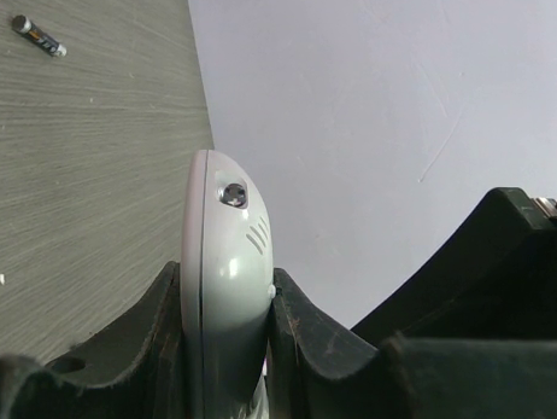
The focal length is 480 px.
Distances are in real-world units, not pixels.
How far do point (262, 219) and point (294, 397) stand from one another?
5.0 centimetres

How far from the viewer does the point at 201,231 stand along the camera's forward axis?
0.10 metres

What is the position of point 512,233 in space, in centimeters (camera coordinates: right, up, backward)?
(7.0, -0.7, -14.8)

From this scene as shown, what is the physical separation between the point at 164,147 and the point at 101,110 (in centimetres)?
13.5

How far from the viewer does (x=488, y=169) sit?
74.3 centimetres

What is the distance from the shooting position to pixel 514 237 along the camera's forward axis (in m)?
0.15

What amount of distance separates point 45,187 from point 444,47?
0.62 m

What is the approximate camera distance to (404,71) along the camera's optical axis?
72.3 centimetres

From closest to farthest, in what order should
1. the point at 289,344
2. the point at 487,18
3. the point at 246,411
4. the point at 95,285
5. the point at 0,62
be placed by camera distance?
the point at 289,344, the point at 246,411, the point at 0,62, the point at 95,285, the point at 487,18

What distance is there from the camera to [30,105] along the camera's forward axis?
10.89 inches

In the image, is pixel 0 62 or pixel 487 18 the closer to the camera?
pixel 0 62

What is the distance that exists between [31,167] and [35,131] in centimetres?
2.4

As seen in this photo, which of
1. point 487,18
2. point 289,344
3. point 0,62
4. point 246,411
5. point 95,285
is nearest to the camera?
point 289,344

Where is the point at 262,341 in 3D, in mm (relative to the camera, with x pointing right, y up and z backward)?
(-4, -30, -109)

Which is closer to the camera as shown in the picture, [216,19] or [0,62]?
[0,62]

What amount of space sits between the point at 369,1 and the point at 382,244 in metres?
0.37

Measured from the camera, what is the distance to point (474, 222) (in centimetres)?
16.0

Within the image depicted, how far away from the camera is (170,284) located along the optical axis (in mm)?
122

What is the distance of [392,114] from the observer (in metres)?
0.73

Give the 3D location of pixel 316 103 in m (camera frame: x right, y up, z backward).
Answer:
(0.057, 0.163, -0.738)

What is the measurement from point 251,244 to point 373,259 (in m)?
0.70

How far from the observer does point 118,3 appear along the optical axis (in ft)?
1.43

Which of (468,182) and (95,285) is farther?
(468,182)
